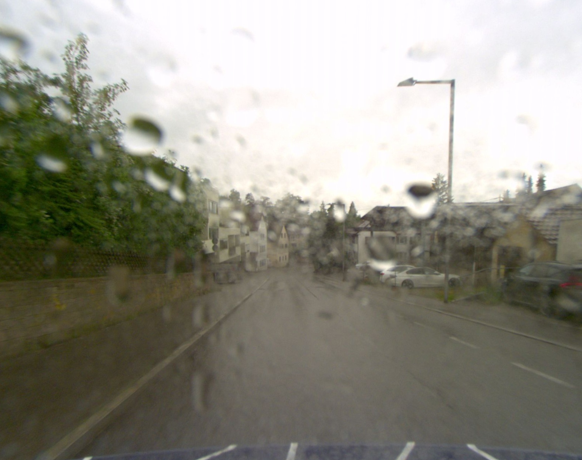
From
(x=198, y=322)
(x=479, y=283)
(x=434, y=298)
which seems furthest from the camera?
(x=479, y=283)

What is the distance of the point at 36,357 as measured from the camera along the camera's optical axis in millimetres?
5696

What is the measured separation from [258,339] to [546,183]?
5424cm

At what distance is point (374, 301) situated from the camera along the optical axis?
1506cm

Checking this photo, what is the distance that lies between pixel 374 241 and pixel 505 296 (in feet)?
150

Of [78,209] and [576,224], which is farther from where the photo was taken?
[576,224]

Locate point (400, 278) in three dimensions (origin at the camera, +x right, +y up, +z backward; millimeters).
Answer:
(6987, -3121, -21549)

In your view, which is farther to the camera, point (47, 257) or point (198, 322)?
point (198, 322)

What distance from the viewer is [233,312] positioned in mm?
12125

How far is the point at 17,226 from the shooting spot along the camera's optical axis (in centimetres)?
658

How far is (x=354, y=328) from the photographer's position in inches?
345

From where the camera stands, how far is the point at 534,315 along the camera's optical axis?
975 centimetres

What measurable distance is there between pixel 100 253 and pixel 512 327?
10956 mm

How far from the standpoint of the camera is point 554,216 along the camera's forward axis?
14.4m

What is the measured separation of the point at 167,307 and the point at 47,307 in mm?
6143

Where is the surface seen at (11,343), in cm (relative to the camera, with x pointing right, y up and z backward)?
(-432, -177, -521)

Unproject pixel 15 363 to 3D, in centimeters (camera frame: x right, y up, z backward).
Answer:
(-430, -209, -524)

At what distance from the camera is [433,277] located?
21.2m

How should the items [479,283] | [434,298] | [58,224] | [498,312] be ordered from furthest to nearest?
[479,283] > [434,298] > [498,312] > [58,224]

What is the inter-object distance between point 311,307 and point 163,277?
5752mm

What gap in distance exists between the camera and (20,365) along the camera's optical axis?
5.30m

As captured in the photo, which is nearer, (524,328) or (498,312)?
(524,328)

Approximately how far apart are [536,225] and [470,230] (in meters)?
8.12
